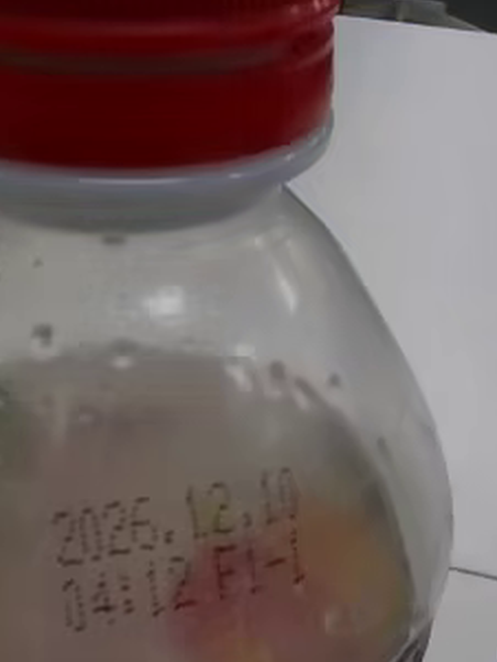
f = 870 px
The spot at pixel (x=491, y=454) — depth? No need to be exact. Use a full sentence. -> From where the picture was taken, the spot at pixel (x=491, y=454) is about 33 cm away.
The spot at pixel (x=460, y=42) — depth? No need to be exact. Use a full sentence. -> From where the picture was taken, the spot at pixel (x=460, y=42) is about 76 cm away.
The spot at pixel (x=436, y=179) — depth? No need to be exact. Use a full sentence. -> From where the picture was taken, the spot at pixel (x=436, y=179) is about 53 cm away.
The spot at pixel (x=476, y=192) — depth? No need to be exact. Use a full sentence. -> From where the picture was taken, the spot at pixel (x=476, y=192) is about 52 cm away.
The spot at pixel (x=493, y=133) — depth? No need to be exact. Use a full sentence. -> From where the picture was taken, the spot at pixel (x=493, y=133) is about 60 cm away.
The spot at pixel (x=445, y=212) — depth? No need to be exact. Use a full sentence. -> From where the picture was taken, the spot at pixel (x=445, y=212) is about 50 cm away.
From the camera, how far is the spot at pixel (x=491, y=148)? No need to be exact. Use a full sentence. -> The spot at pixel (x=491, y=148) lies at roughly 58 cm from the camera.
